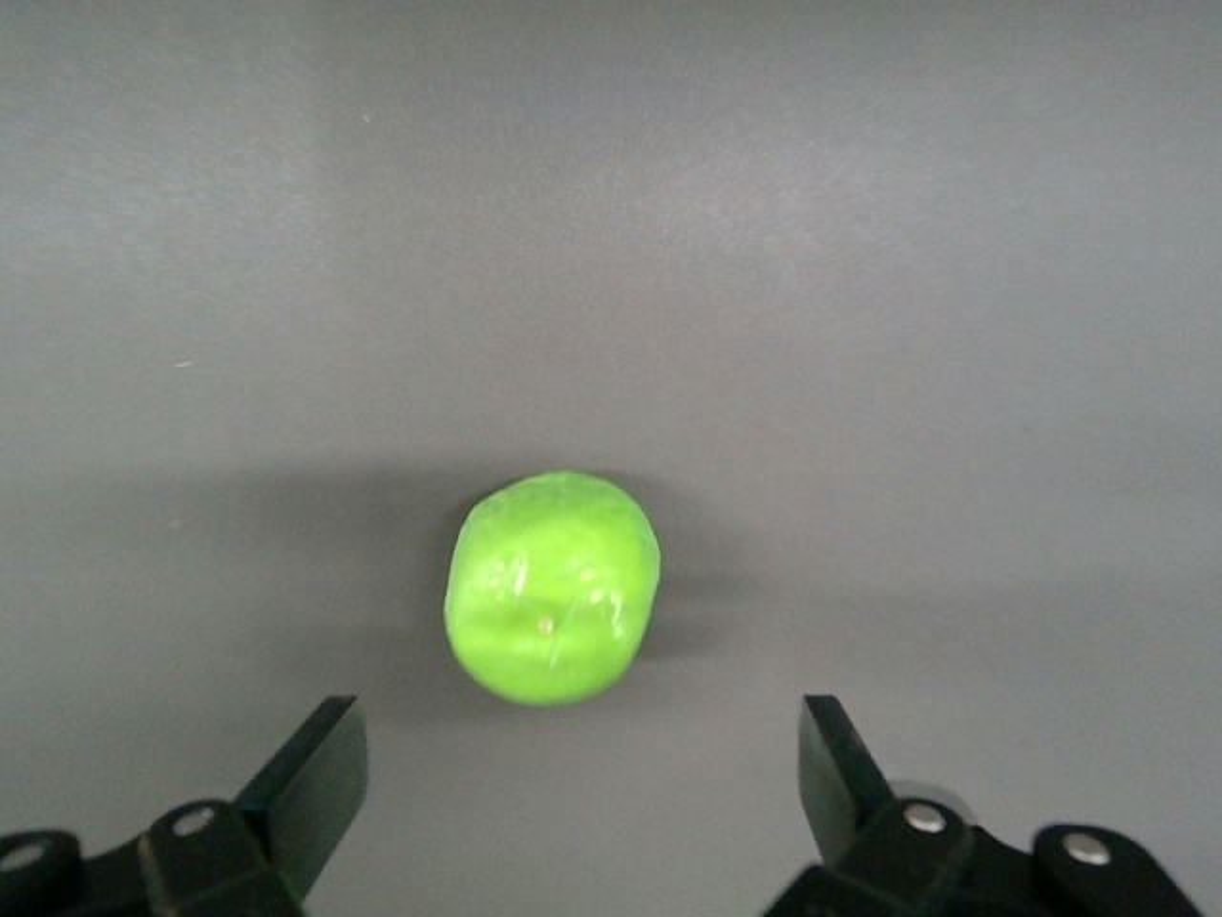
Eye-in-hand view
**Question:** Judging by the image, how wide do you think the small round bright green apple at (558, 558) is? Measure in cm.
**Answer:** I'd estimate 6.3 cm.

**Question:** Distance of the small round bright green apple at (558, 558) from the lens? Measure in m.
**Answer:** That's 0.219 m.

